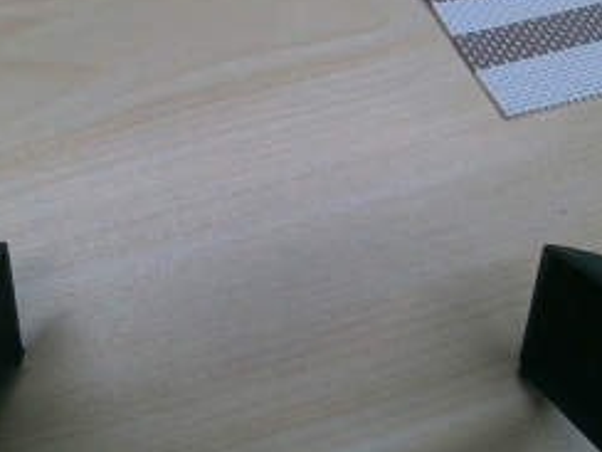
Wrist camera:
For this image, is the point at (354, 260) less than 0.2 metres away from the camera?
yes
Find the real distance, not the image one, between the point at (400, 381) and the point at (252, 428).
approximately 0.027 metres
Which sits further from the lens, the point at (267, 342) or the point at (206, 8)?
the point at (206, 8)
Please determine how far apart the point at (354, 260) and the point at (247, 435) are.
approximately 0.039 metres
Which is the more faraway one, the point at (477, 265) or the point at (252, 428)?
the point at (477, 265)
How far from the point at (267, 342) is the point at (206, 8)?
approximately 0.088 metres
